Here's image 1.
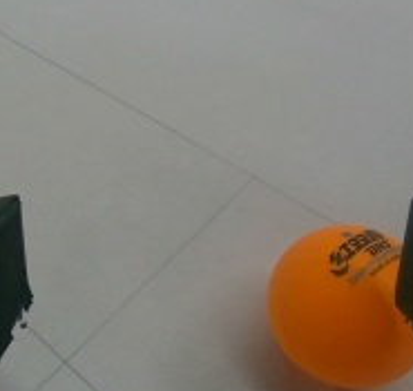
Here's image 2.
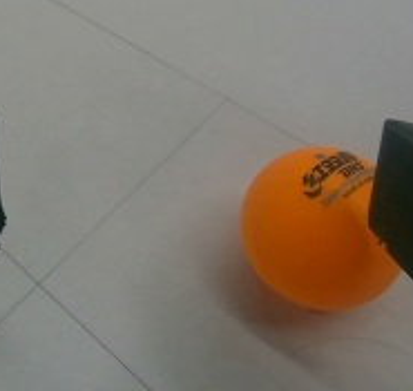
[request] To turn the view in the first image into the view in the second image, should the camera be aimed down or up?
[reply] down
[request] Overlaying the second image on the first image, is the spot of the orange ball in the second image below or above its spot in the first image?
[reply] above
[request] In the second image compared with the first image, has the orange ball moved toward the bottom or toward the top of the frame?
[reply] toward the top
